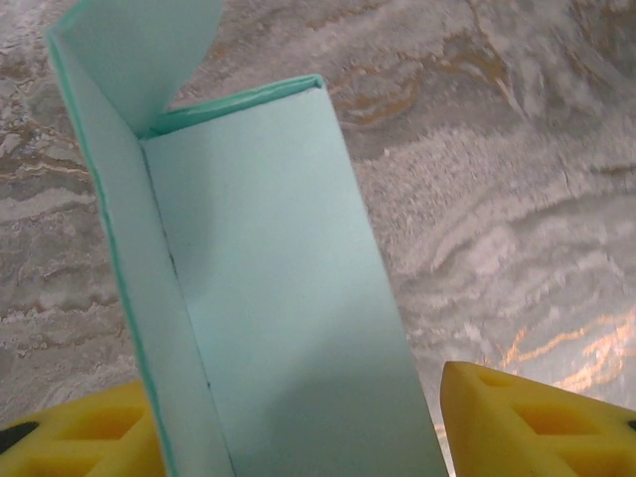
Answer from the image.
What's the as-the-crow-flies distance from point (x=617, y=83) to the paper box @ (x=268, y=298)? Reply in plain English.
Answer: I'd say 18.5cm.
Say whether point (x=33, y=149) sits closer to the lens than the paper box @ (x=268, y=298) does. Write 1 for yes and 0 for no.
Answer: 0
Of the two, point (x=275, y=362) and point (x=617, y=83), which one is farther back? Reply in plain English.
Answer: Point (x=617, y=83) sits farther back.
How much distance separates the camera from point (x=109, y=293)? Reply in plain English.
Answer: It's 19.5cm away.
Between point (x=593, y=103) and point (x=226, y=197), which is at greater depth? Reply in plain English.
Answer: Point (x=593, y=103) is farther.
